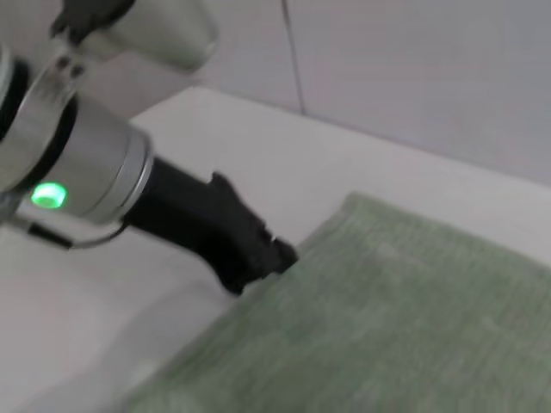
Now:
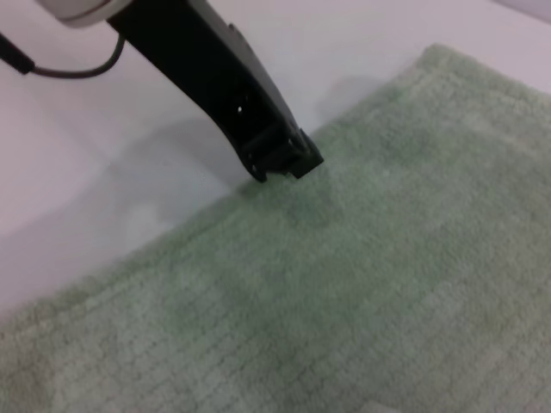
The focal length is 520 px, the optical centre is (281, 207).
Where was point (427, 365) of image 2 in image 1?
out of view
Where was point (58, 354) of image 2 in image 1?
out of view
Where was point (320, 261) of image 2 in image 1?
[276, 375]
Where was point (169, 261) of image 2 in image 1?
[162, 391]
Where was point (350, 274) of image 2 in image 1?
[298, 382]
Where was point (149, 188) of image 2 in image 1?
[145, 335]
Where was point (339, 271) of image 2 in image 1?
[290, 381]
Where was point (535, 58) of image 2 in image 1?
[432, 191]
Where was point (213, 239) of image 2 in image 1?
[195, 369]
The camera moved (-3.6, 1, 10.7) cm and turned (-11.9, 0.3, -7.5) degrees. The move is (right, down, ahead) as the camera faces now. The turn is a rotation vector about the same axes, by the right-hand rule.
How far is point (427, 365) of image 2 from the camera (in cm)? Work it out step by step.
In image 1: out of view, so can't triangulate
Depth ≈ 23.2 cm
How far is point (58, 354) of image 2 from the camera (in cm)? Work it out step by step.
In image 1: out of view, so can't triangulate
Depth ≈ 24.0 cm
